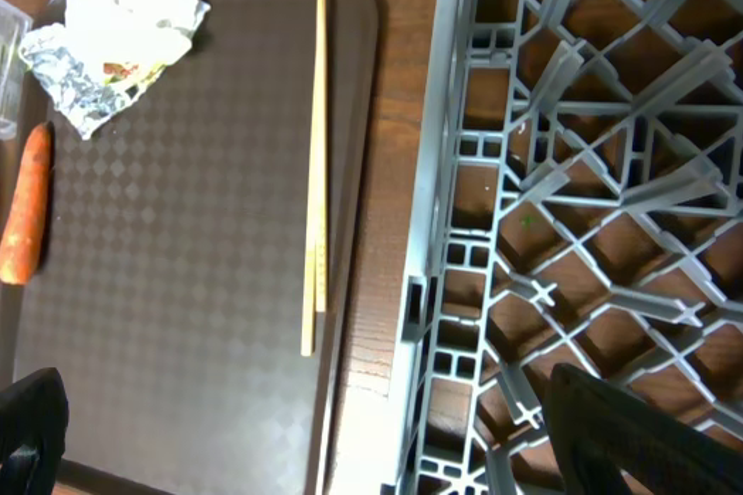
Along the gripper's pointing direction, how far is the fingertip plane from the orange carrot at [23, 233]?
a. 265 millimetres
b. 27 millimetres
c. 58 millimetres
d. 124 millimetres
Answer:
a. 265 millimetres
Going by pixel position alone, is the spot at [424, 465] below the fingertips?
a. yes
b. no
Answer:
a. yes
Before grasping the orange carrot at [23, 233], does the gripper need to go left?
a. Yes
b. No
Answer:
a. Yes
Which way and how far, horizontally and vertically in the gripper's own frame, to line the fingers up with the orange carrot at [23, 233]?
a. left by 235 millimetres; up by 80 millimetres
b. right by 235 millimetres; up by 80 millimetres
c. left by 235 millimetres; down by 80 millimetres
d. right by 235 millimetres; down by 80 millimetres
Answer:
c. left by 235 millimetres; down by 80 millimetres
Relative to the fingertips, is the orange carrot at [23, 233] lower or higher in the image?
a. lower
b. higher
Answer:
b. higher
